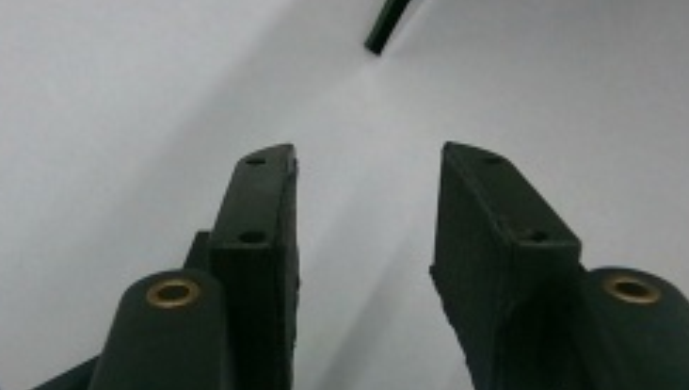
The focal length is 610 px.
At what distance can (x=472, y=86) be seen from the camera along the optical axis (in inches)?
6.84

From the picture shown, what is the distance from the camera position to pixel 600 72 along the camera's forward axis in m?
0.180

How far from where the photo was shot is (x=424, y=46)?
0.180 metres

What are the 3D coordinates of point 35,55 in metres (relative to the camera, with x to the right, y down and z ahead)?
(-0.085, -0.038, 0.167)

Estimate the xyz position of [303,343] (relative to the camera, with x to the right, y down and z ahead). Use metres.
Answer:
(-0.009, 0.033, 0.133)

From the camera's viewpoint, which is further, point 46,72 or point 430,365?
point 46,72

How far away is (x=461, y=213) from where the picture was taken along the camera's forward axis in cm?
9.4

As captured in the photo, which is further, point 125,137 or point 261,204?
point 125,137

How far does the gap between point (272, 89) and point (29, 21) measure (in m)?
0.073

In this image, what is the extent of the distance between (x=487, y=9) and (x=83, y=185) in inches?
4.98

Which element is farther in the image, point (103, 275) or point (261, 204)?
point (103, 275)

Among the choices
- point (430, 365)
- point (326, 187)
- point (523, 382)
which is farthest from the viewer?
point (326, 187)

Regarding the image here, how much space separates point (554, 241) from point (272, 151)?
0.052 meters

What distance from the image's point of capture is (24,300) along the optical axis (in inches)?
5.20

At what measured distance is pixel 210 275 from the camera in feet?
0.256

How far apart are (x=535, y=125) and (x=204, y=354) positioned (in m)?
0.129

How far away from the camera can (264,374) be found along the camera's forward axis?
0.268 feet

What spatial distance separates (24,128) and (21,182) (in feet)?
0.053

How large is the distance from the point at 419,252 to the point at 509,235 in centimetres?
6.8

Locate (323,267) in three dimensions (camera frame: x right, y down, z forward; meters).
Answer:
(-0.005, 0.017, 0.142)

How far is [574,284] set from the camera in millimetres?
76

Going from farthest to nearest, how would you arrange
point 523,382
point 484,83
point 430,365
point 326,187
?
point 484,83 > point 326,187 > point 430,365 > point 523,382

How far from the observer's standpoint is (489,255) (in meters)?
0.081
